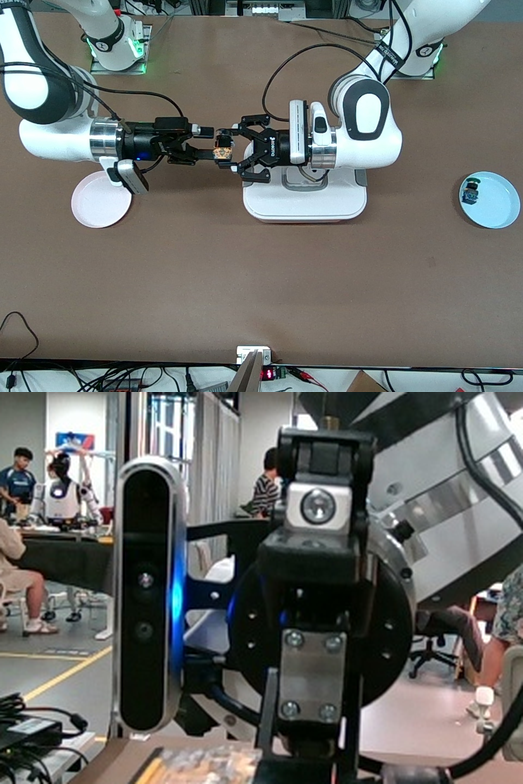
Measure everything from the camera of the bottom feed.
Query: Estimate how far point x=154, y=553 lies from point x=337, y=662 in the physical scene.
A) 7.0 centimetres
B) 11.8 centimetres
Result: B
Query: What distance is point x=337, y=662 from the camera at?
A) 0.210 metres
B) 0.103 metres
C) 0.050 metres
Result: A
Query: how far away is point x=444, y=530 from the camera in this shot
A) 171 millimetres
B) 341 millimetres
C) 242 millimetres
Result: B
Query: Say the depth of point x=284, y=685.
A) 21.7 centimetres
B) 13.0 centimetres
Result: A
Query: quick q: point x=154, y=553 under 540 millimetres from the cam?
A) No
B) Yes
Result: B
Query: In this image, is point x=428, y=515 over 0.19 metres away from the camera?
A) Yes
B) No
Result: A
